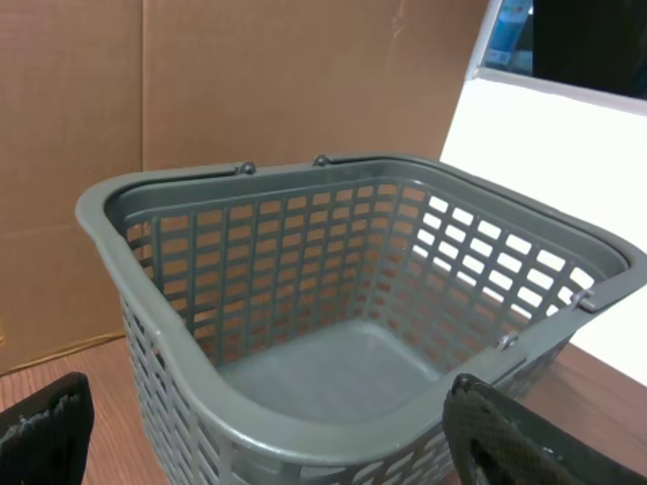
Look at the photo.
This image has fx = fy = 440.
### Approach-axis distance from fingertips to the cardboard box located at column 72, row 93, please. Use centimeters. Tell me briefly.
36 cm from the fingertips.

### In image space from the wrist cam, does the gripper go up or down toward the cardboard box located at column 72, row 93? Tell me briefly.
Go up.

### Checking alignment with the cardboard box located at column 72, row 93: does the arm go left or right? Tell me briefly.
Left, that's it.

